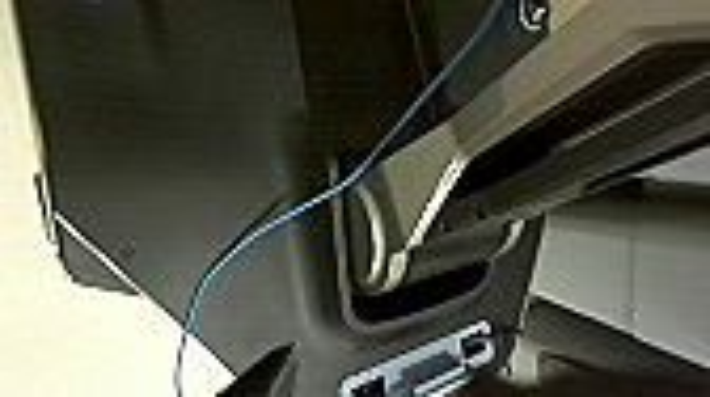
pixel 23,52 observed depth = 28.7 cm
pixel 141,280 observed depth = 31.3 cm
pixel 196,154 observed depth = 33.5 cm
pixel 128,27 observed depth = 32.0 cm
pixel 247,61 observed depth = 35.6 cm
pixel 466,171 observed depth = 29.4 cm
